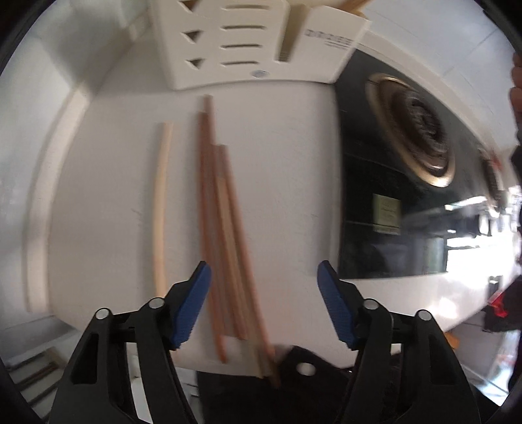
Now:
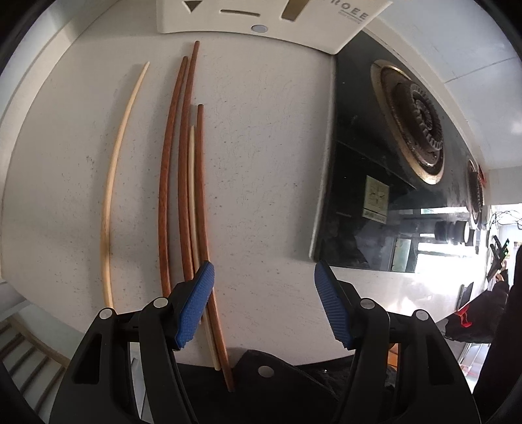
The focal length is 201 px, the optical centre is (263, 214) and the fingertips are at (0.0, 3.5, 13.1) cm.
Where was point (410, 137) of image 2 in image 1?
[413, 147]
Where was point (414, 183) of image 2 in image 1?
[424, 190]
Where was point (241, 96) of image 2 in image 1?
[256, 141]
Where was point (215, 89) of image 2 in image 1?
[233, 137]
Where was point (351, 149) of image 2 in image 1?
[360, 171]
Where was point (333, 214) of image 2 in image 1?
[351, 234]
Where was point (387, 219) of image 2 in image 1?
[401, 229]
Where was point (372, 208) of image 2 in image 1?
[385, 223]
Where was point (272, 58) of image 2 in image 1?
[277, 99]
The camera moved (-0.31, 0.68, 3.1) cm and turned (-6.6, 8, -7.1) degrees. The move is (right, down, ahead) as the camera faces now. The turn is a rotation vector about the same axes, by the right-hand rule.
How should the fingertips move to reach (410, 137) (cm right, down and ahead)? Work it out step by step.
In image 1: (413, 147)
Lens distortion: too large to triangulate
Depth ≈ 21.3 cm
Right of the camera ≈ 20.9 cm
Down from the camera ≈ -11.0 cm
From the fingertips = (right, down, depth) − fingertips = (20.9, -11.0, 21.3) − (0.0, 3.5, 13.1) = (20.9, -14.5, 8.2) cm
Is that point where the fingertips would close? no
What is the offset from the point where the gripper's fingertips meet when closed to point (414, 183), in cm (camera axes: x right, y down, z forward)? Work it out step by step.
In image 1: (424, 190)
Lens distortion: too large to triangulate
Depth ≈ 22.1 cm
Right of the camera ≈ 21.4 cm
Down from the camera ≈ -4.4 cm
From the fingertips = (right, down, depth) − fingertips = (21.4, -4.4, 22.1) − (0.0, 3.5, 13.1) = (21.4, -7.9, 9.0) cm
Is that point where the fingertips would close? no
